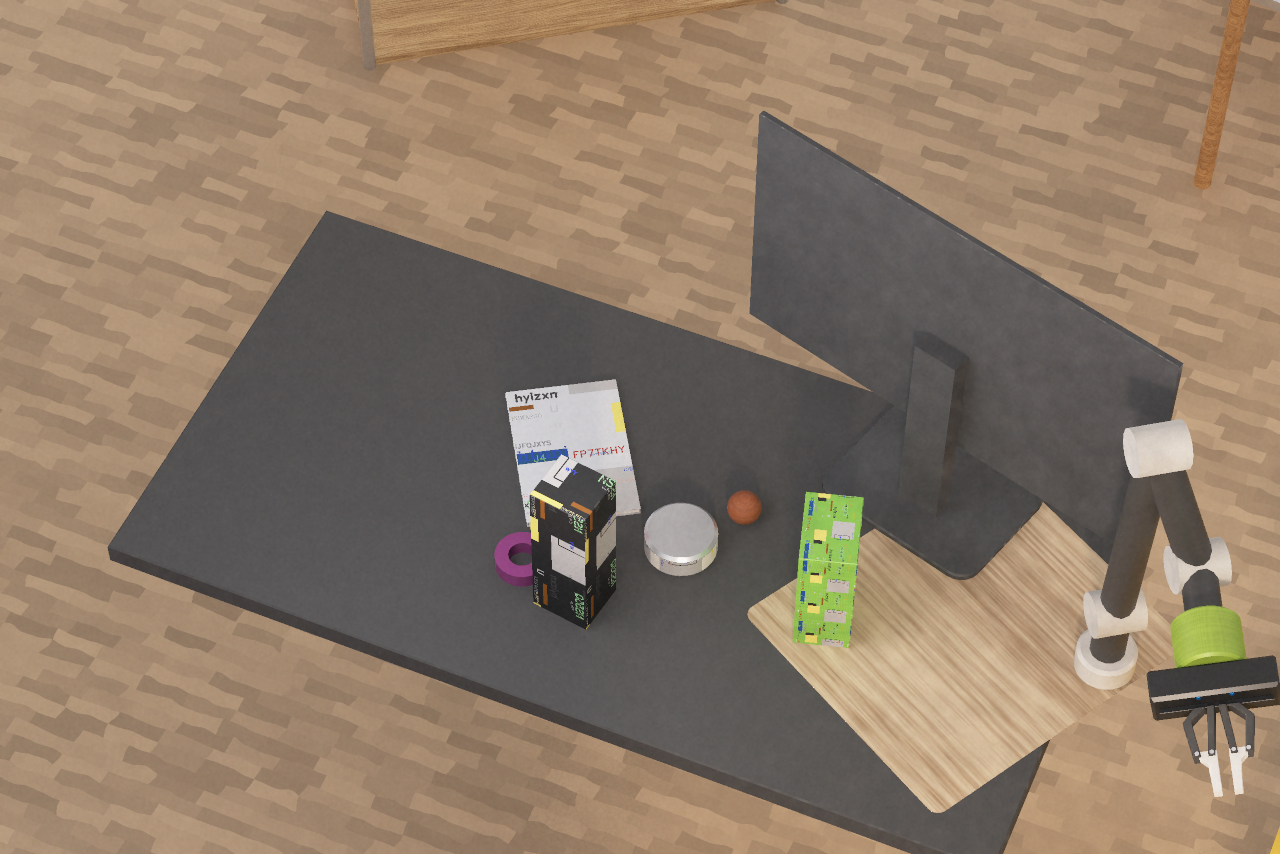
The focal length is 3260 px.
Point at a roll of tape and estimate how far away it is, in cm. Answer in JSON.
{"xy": [505, 555], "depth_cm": 373.3}
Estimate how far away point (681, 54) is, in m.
5.385
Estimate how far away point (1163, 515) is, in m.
3.364
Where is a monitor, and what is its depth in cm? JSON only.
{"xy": [947, 359], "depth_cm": 357.6}
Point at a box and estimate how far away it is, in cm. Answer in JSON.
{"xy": [827, 569], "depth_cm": 356.4}
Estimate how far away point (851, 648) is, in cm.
367.9
